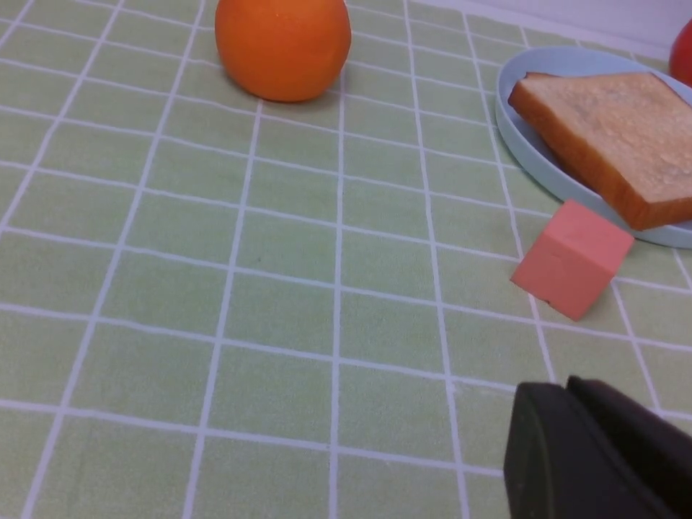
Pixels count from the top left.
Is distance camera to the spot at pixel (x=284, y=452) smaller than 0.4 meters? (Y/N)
Y

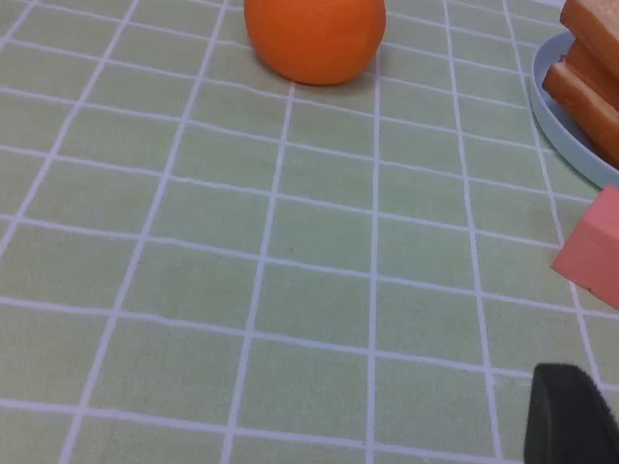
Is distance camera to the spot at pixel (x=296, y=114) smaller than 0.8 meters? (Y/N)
Y

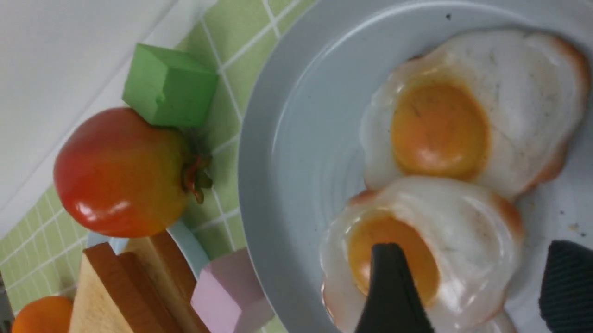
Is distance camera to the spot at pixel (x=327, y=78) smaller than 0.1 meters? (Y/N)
N

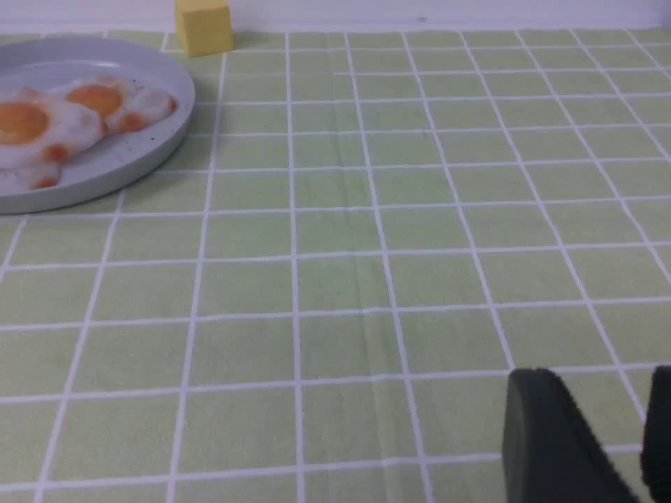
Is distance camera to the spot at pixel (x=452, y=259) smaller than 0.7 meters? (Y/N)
Y

